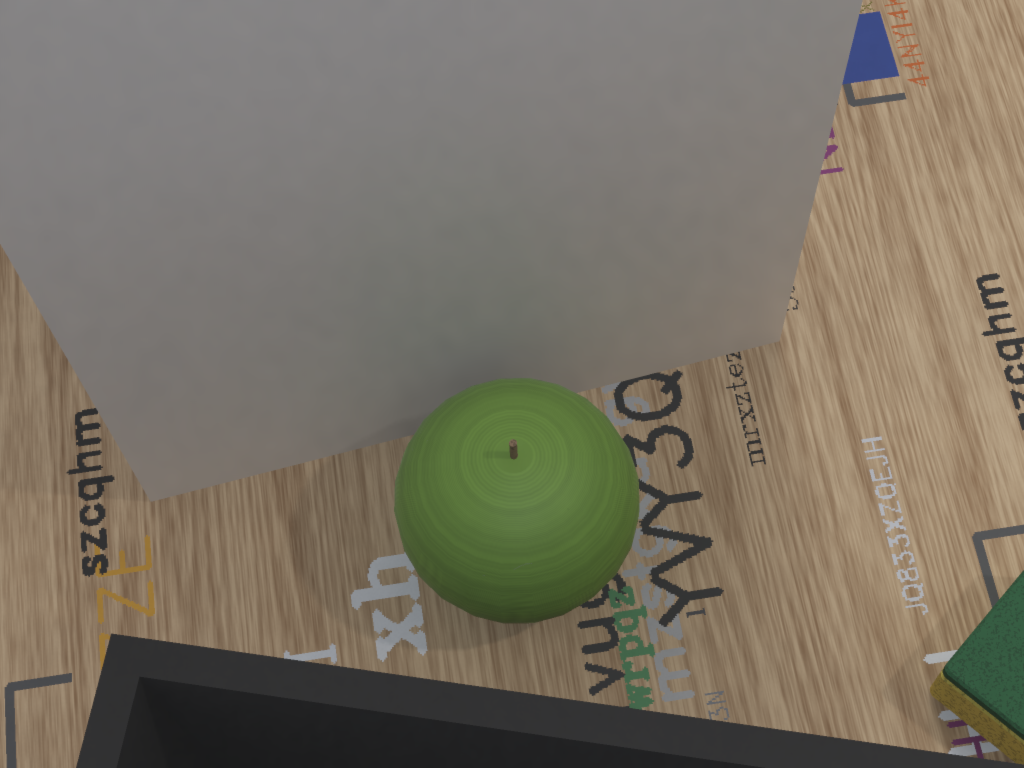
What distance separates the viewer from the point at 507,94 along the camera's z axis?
1.522ft

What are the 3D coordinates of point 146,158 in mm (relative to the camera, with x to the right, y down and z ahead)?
(-94, -58, 447)

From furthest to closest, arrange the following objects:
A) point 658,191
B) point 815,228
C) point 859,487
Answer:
point 815,228 → point 859,487 → point 658,191

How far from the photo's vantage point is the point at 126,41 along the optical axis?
40.5 centimetres

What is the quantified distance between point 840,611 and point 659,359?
0.366 ft

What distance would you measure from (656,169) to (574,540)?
12.0 cm

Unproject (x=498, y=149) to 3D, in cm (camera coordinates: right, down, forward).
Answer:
(-0.4, -6.6, 48.6)

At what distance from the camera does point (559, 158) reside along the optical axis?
49.9cm

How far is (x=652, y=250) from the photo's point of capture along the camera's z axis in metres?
0.56

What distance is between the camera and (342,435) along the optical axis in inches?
24.57

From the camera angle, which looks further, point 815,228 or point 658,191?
point 815,228

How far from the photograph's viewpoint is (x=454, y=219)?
0.51m

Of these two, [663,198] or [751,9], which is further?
[663,198]

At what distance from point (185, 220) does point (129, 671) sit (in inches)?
5.80

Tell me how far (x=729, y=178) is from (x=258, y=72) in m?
0.17

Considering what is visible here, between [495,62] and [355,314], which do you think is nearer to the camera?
[495,62]

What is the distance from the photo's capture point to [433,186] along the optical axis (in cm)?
49.4

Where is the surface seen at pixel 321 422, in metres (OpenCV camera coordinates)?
(-0.067, 0.013, 0.610)

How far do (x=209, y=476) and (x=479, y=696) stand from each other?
0.906 ft

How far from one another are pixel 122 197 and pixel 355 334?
11.8 centimetres

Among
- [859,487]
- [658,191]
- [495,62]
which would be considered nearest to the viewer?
[495,62]

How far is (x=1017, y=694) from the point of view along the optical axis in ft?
1.84

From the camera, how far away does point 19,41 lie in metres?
0.40
